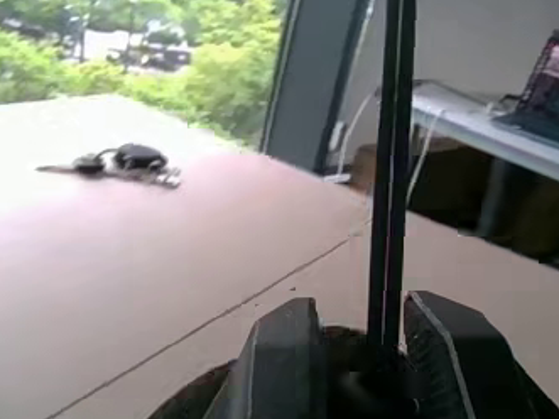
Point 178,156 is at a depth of 0.654 m.
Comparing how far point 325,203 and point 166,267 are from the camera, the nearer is point 166,267.
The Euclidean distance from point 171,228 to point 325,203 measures 0.180 m.
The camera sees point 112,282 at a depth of 0.405 m.
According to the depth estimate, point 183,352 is 0.354 m from the camera.
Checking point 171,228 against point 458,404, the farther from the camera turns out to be point 171,228.
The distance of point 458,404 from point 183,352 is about 0.301 m.
